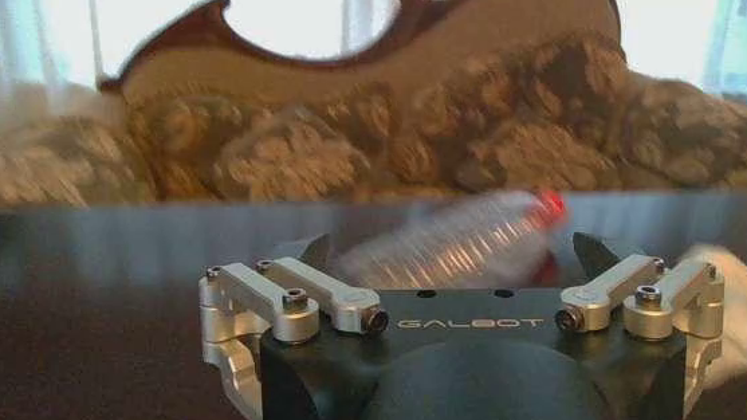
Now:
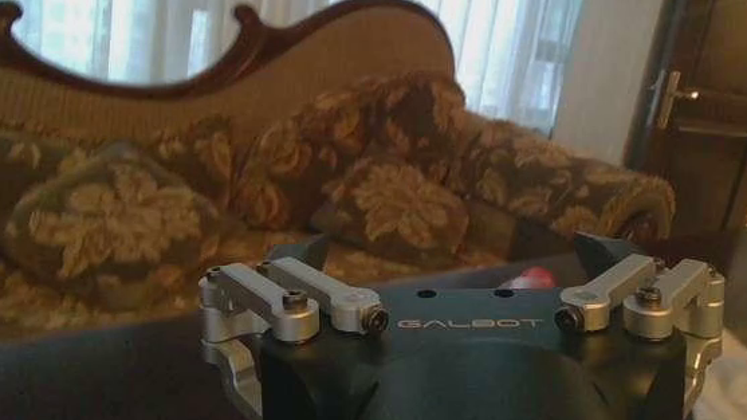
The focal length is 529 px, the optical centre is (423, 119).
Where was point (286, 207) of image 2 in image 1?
[435, 163]
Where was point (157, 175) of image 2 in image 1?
[323, 132]
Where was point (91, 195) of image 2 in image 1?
[272, 146]
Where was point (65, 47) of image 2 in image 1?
[273, 32]
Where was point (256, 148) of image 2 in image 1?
[410, 109]
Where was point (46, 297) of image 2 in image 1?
hidden
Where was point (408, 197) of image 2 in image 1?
[552, 157]
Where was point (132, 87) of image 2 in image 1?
[309, 60]
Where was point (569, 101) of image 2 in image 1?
out of view
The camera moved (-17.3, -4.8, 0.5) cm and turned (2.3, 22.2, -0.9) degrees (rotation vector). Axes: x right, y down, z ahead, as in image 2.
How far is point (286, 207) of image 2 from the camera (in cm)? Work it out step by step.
Match in image 1: (435, 163)
Lens distortion: small
With the camera's turn undone = (435, 163) rotated by (-2.3, -22.2, 0.9) degrees = (220, 187)
Shift in x = 220 - 286 = -66 px
Pixels from centre = 220 - 423 = -203 px
Depth = (focal length × move right - pixels from centre × move ahead) / shift = (529 × (-17.3) - (-203) × 0.5) / (-66) = (-9151.7 - (-101.5)) / (-66) = -9050.2 / (-66) = 137.1 cm
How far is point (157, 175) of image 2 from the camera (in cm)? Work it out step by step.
Match in image 1: (323, 132)
Lens distortion: small
With the camera's turn undone = (323, 132) rotated by (-2.3, -22.2, 0.9) degrees = (80, 154)
Shift in x = 80 - 157 = -77 px
Pixels from centre = 80 - 423 = -343 px
Depth = (focal length × move right - pixels from centre × move ahead) / shift = (529 × (-17.3) - (-343) × 0.5) / (-77) = (-9151.7 - (-171.5)) / (-77) = -8980.2 / (-77) = 116.6 cm
